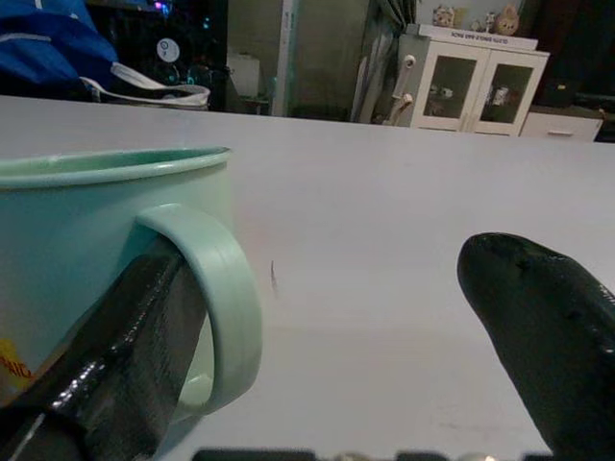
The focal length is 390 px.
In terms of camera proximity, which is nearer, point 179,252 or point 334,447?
point 179,252

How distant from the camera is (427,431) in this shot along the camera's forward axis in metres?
0.128

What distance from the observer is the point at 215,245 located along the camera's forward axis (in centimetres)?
8.8

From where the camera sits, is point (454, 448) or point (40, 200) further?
point (454, 448)

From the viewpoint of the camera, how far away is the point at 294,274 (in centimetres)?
20.5

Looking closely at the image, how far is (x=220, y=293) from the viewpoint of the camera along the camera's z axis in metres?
0.084

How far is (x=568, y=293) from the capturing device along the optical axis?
7.0 centimetres

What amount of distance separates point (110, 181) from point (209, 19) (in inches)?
41.89

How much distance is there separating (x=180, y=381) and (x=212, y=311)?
1.5 centimetres

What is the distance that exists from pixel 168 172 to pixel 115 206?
0.014 metres

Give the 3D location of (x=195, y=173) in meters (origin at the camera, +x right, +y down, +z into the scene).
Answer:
(-0.029, -0.014, 0.100)

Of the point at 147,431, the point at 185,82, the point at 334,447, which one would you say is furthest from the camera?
the point at 185,82

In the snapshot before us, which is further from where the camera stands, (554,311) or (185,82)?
(185,82)

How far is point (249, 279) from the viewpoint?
0.091m

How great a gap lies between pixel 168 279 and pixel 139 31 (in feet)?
3.059

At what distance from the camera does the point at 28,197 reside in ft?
0.267

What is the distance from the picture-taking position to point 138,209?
0.290ft

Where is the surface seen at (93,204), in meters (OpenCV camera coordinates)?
(-0.047, -0.005, 0.084)

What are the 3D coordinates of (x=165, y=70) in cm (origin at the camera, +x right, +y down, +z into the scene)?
(-30.1, -33.0, 81.1)

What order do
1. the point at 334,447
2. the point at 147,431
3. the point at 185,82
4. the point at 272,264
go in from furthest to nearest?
the point at 185,82 > the point at 272,264 > the point at 334,447 > the point at 147,431

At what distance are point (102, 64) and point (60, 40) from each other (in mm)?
61

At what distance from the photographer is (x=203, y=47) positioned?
3.032 feet

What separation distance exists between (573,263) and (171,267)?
0.262 feet
